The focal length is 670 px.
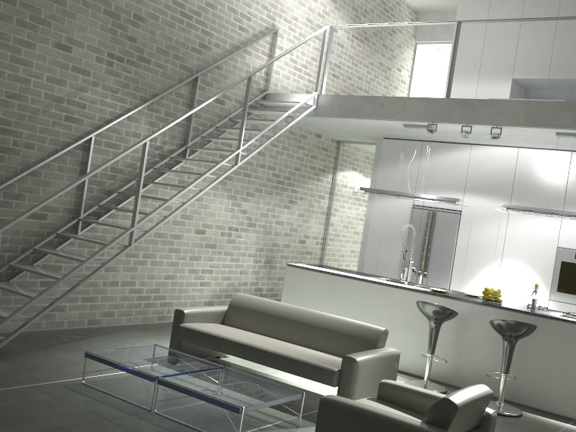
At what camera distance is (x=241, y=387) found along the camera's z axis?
5.07 meters

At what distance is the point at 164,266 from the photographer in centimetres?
852

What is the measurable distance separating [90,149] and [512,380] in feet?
16.8

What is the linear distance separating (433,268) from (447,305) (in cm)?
214

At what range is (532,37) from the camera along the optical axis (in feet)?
36.6

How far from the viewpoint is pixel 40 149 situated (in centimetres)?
691

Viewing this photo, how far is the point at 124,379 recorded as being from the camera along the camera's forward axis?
5.79 meters

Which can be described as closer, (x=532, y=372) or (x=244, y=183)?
(x=532, y=372)

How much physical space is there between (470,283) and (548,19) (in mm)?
3641

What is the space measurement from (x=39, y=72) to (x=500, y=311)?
5.35 metres

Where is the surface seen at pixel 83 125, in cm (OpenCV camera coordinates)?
(-219, -97, 729)

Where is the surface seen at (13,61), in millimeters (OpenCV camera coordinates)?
(-2630, -1483, 6570)

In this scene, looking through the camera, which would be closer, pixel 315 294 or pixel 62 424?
pixel 62 424

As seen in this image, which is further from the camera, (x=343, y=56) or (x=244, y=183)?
(x=343, y=56)

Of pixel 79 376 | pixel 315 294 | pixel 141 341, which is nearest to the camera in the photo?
pixel 79 376

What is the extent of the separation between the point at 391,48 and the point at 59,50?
284 inches

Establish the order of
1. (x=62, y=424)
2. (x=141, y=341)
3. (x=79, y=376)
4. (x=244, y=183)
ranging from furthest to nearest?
(x=244, y=183), (x=141, y=341), (x=79, y=376), (x=62, y=424)

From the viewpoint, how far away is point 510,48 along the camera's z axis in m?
11.4

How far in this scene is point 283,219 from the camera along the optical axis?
10.4 meters

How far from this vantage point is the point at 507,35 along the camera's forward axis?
1141 centimetres

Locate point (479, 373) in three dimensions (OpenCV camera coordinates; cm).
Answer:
(208, 171, 716)

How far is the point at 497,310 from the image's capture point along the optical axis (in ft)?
23.3

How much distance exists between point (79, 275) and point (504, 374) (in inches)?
182
